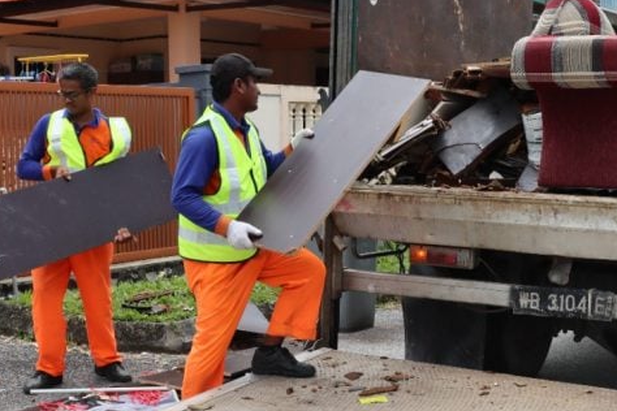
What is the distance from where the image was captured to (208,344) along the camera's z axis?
15.6 feet

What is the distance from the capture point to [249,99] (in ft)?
16.0

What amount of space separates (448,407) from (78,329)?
3.40m

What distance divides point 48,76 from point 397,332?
283 inches

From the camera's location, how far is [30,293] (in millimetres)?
7691

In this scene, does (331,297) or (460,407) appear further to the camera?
(331,297)

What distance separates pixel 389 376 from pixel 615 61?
1.65m

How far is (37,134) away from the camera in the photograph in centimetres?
611

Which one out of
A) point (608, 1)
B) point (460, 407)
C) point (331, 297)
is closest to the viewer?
point (460, 407)

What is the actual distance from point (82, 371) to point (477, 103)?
8.89 feet

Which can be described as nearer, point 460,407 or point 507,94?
point 460,407

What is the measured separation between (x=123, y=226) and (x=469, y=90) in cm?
195

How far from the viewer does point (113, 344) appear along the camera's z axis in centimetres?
611

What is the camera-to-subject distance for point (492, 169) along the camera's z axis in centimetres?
551

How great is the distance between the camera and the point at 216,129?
474 cm

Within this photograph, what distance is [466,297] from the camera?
15.5 feet

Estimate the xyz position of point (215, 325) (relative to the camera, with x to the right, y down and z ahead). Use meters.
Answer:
(-0.40, 0.52, 4.76)

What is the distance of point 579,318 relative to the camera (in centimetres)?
445

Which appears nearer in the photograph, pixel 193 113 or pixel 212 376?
pixel 212 376

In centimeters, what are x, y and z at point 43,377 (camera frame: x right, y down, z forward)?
(-139, 91, 592)

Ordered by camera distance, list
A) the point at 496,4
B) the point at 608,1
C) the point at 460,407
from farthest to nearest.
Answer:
the point at 608,1
the point at 496,4
the point at 460,407

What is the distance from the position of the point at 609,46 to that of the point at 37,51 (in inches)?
578

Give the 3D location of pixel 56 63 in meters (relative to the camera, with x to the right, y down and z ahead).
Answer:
(-3.74, -2.12, 16.76)
